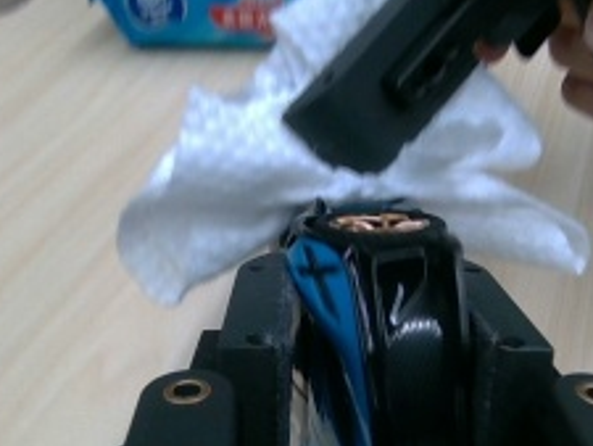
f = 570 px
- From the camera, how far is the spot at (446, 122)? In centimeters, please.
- Along the camera's viewing axis, the spot at (446, 122) is 13.3 cm out.
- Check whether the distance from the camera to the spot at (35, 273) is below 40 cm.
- yes
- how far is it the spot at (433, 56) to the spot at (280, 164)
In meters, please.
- Measured in 3D, the distance from the spot at (433, 56) to the spot at (280, 164) is 0.037 m.
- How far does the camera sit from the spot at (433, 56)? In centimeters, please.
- Relative to the camera, the spot at (433, 56) sits at a depth of 11.5 cm.
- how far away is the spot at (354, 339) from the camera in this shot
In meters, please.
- The estimated depth of the spot at (354, 339) from the camera is 0.075 m.
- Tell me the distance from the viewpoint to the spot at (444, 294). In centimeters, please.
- The z-distance from the camera to the spot at (444, 294) is 7.8 cm.
